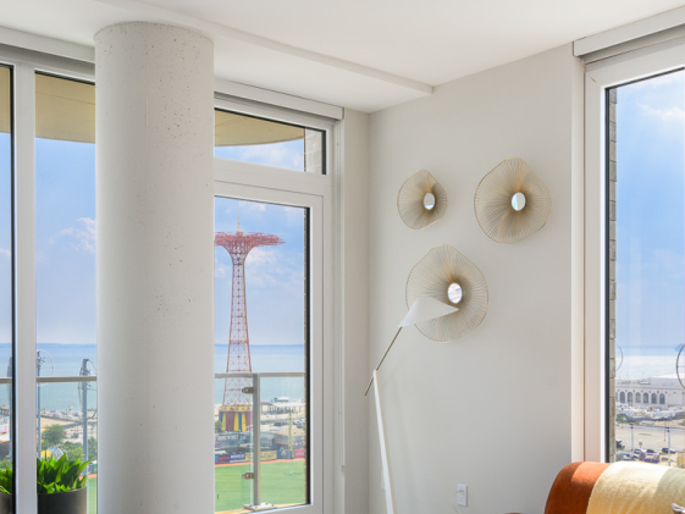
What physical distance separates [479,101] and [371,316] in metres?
1.45

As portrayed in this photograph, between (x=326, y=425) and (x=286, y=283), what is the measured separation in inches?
35.7

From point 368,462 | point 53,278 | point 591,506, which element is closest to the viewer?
point 591,506

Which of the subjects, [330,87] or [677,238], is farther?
[330,87]

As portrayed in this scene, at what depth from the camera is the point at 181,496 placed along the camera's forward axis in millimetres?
3907

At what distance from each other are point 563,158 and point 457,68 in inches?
32.9

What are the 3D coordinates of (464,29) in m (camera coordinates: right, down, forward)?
(0.59, -1.05, 4.24)

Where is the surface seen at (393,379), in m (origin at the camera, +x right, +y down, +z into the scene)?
(0.32, 0.76, 5.18)

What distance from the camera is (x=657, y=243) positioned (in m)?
4.07

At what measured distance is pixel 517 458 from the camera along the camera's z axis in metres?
4.42

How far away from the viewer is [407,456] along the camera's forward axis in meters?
5.03

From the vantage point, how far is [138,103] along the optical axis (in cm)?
402

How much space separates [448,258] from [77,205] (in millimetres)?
1976

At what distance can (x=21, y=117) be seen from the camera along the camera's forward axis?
167 inches

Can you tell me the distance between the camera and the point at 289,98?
5213 millimetres

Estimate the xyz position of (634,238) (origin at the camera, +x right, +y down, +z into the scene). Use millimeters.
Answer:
(1421, -76, 4178)

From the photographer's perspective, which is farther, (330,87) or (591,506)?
(330,87)

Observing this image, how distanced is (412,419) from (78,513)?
76.5 inches

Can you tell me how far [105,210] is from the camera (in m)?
4.03

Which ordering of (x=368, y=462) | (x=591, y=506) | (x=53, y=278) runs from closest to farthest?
1. (x=591, y=506)
2. (x=53, y=278)
3. (x=368, y=462)

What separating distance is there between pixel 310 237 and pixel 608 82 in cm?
192

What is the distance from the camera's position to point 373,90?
16.6ft

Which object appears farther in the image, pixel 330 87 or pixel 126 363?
pixel 330 87
